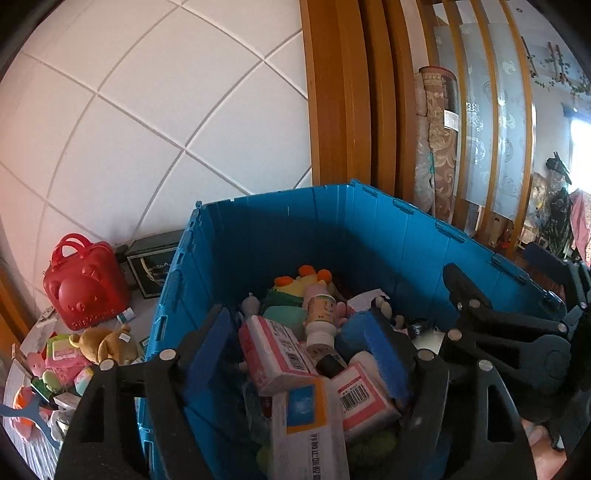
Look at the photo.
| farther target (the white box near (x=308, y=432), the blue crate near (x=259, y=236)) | blue crate |
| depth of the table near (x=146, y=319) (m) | 0.55 |
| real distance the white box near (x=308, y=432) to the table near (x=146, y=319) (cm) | 59 |
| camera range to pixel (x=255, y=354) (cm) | 27 |
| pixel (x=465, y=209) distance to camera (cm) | 109 |
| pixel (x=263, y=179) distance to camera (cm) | 77 |
